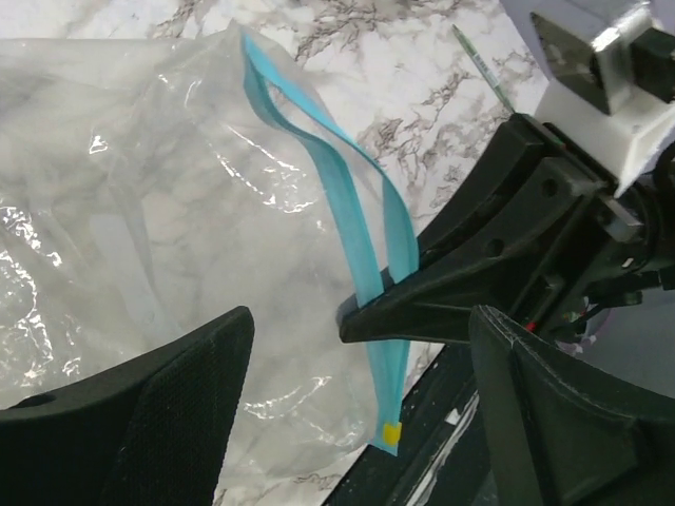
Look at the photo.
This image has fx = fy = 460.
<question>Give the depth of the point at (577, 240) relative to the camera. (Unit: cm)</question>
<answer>Looks like 18.8 centimetres.</answer>
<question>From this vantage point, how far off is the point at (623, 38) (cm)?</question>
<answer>Looks like 14.6 centimetres.</answer>
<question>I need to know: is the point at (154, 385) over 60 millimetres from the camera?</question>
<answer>Yep.</answer>
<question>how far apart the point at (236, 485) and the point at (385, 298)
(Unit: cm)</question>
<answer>Roughly 22.6 centimetres in a straight line.</answer>
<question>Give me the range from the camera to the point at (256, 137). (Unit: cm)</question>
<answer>About 41.2 centimetres.</answer>
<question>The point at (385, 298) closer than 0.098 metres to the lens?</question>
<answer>Nope.</answer>
